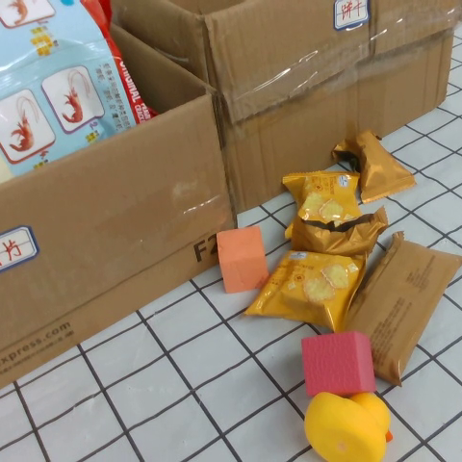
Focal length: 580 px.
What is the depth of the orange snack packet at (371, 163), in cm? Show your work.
Physical size ≈ 6.3 cm
Edge pixels: (355, 139), (391, 193)
Size in pixels = √((391 - 355)² + (193 - 139)²) = 65 px
Distance = focal length · physical size / size in pixels = 580 · 6.3 / 65 = 56.2 cm
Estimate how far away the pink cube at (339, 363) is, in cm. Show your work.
Physical size ≈ 4.3 cm
Edge pixels: (305, 368), (371, 360)
Size in pixels = √((371 - 305)² + (368 - 360)²) = 66 px
Distance = focal length · physical size / size in pixels = 580 · 4.3 / 66 = 37.8 cm
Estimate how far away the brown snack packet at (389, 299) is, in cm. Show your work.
Physical size ≈ 5.3 cm
Edge pixels: (364, 286), (428, 320)
Size in pixels = √((428 - 364)² + (320 - 286)²) = 72 px
Distance = focal length · physical size / size in pixels = 580 · 5.3 / 72 = 42.7 cm
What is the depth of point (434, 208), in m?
0.52
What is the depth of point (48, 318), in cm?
41.0
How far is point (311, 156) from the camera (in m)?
0.55
